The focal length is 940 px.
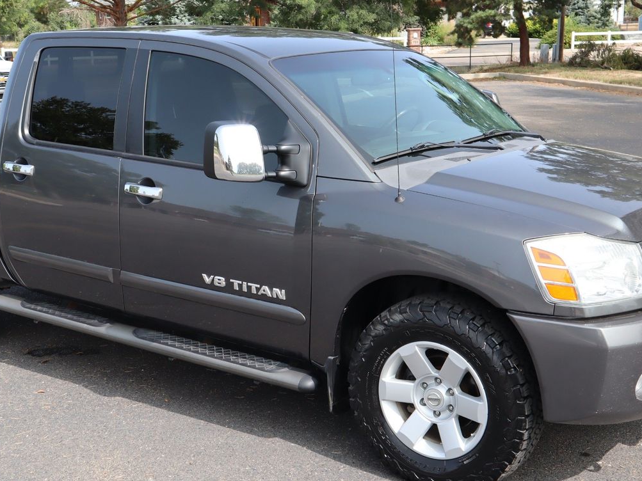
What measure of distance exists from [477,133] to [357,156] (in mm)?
903

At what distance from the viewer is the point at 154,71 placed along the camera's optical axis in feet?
14.8

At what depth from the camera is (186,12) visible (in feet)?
116

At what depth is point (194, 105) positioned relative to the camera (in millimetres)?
4401

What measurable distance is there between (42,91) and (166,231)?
4.20ft

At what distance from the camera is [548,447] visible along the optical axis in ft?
13.8

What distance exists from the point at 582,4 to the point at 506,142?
60997mm

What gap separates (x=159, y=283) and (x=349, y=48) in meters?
1.52

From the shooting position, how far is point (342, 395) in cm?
408

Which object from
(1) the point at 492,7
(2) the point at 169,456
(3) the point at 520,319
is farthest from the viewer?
(1) the point at 492,7

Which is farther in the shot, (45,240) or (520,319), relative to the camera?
(45,240)

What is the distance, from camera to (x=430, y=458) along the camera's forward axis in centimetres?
379

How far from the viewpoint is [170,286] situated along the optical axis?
4390 mm

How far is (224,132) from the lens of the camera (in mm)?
3768

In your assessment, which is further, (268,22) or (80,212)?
(268,22)

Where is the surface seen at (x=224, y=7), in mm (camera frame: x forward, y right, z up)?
(32773, -3360, 8128)

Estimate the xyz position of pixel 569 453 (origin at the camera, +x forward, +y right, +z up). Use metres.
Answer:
(4.13, 1.10, -0.94)

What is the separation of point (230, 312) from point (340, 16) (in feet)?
99.5

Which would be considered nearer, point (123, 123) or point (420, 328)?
point (420, 328)

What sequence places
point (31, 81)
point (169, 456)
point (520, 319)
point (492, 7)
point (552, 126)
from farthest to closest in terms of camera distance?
point (492, 7), point (552, 126), point (31, 81), point (169, 456), point (520, 319)

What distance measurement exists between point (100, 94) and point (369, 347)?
1991 mm

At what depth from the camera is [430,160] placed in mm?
4084

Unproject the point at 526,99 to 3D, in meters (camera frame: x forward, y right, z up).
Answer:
(21.79, 4.74, 3.26)
